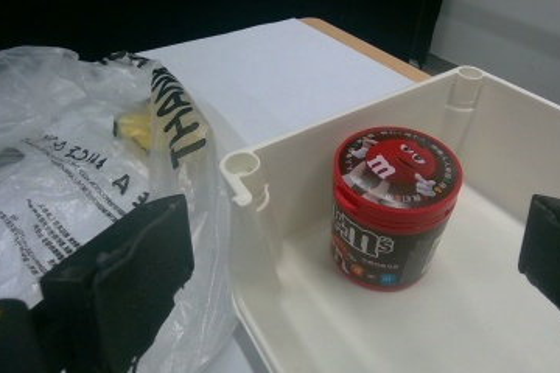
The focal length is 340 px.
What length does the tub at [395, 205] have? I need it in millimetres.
That's around 92mm.
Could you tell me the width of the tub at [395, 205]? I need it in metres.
The tub at [395, 205]: about 0.058m.
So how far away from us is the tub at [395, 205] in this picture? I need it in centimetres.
Approximately 15.1cm.
